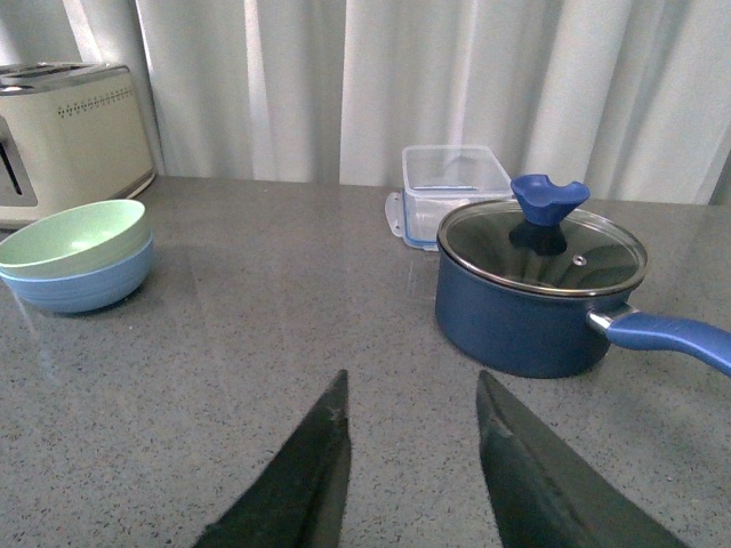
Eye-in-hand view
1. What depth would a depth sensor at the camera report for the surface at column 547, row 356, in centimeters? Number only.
35.3
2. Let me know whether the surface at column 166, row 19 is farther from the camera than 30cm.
Yes
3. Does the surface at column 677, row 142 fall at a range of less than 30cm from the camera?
No
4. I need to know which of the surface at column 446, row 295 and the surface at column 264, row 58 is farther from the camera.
surface at column 264, row 58
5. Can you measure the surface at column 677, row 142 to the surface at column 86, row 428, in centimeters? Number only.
81.9
